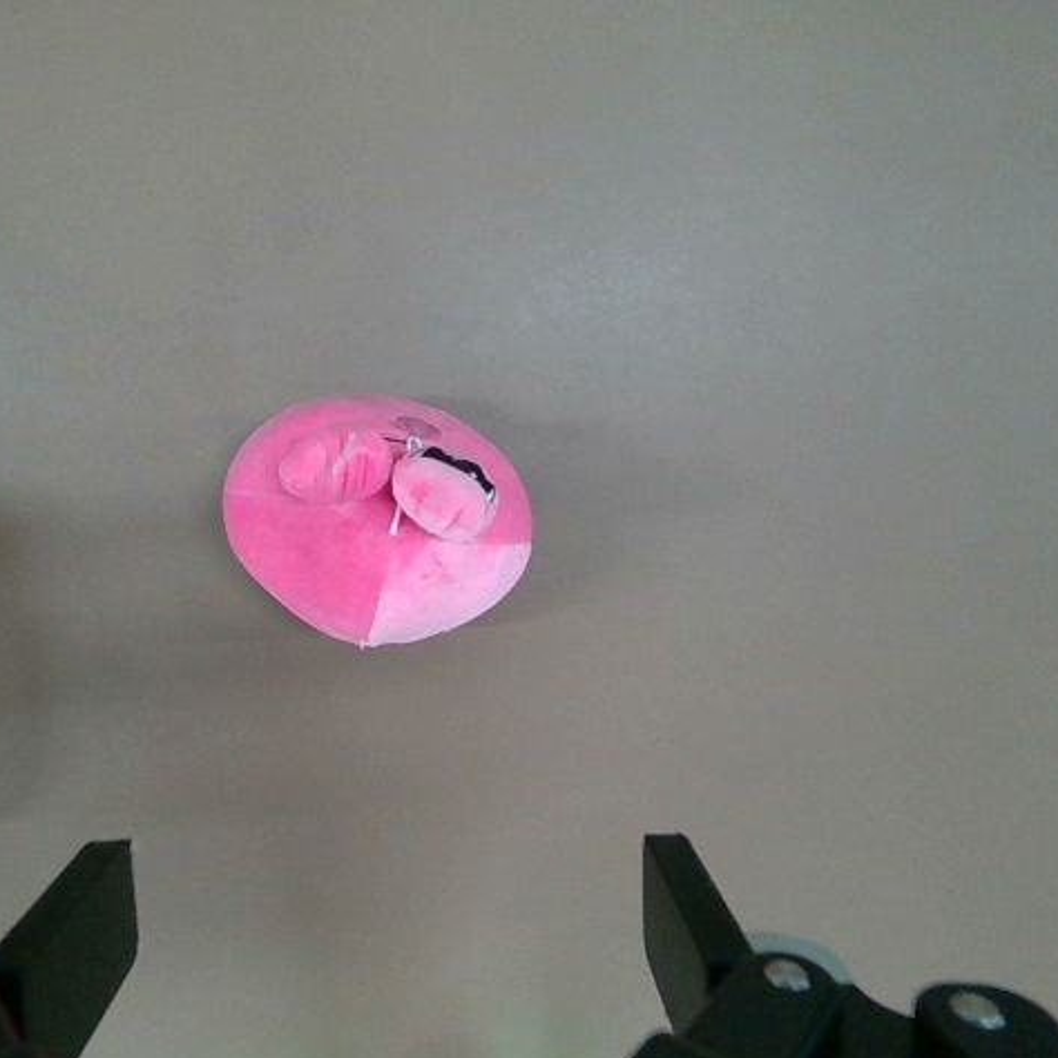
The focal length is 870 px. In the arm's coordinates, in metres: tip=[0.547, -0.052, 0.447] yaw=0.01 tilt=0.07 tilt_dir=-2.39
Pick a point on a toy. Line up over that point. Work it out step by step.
Toy: pixel (378, 525)
Where the gripper would land: (450, 558)
Gap right in the image ≈ -0.037 m
Gap up in the image ≈ 0.019 m
Image right, in the arm's axes = (cos(yaw), sin(yaw)) = (cos(0.01), sin(0.01)) = (1.000, 0.010)
Image up, in the arm's axes = (-sin(yaw), cos(yaw)) = (-0.010, 1.000)
Move = gap right · image right + gap up · image up = -0.037 · (1.000, 0.010) + 0.019 · (-0.010, 1.000) = (-0.037, 0.019) m
New position = tip + move = (0.547, -0.052) + (-0.037, 0.019) = (0.510, -0.033) m
Distance to move = √((-0.037)² + 0.019²) = 0.042 m
Lined up before moving (within 0.02 m)? 0.042 ≥ 0.02, so no
